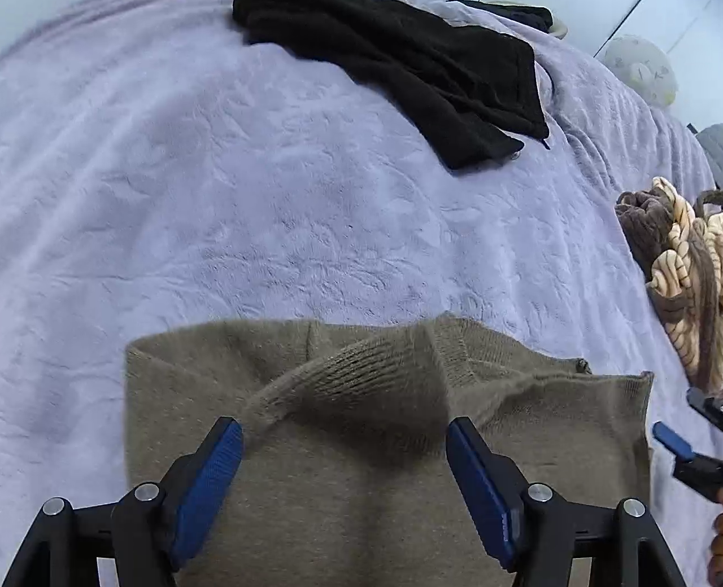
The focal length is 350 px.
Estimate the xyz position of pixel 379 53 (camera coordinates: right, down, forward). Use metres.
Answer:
(0.026, -0.295, 0.352)

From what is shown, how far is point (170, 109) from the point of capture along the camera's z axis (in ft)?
0.722

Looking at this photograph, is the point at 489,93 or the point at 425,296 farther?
the point at 489,93

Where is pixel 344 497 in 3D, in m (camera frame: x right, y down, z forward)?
(-0.008, 0.100, 0.149)

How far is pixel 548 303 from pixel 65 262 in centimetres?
36.6

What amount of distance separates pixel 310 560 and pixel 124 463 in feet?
0.337

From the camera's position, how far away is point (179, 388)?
0.472 feet

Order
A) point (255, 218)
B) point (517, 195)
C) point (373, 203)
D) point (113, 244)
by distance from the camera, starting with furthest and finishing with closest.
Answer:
point (517, 195), point (373, 203), point (255, 218), point (113, 244)

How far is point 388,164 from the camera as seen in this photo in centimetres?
28.9

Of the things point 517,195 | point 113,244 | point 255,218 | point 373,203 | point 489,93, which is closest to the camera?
point 113,244

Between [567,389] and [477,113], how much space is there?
1.197ft

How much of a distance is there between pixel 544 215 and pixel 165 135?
38.4 cm

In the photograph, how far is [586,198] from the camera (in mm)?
464

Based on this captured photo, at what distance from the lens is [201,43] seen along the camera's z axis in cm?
30.3

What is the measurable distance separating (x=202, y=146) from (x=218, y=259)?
99 millimetres

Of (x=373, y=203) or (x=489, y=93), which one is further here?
(x=489, y=93)

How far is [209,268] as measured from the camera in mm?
184

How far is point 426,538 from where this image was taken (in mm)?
150

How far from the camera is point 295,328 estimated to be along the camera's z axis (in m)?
0.182

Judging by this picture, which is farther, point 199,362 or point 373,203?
point 373,203

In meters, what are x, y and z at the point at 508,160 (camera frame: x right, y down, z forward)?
(0.186, -0.172, 0.393)

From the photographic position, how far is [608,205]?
1.571ft
